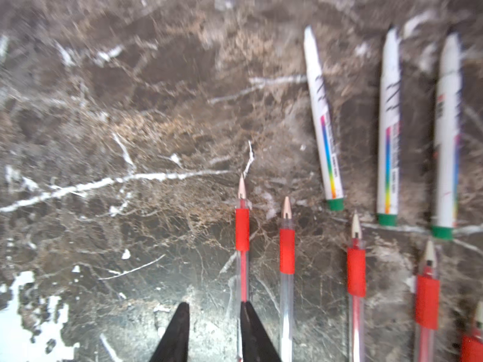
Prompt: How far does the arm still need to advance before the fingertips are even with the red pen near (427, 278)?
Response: About 2.7 cm.

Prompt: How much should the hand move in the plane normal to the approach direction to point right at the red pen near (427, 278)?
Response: Right: 14.0 cm; down: 2.4 cm.

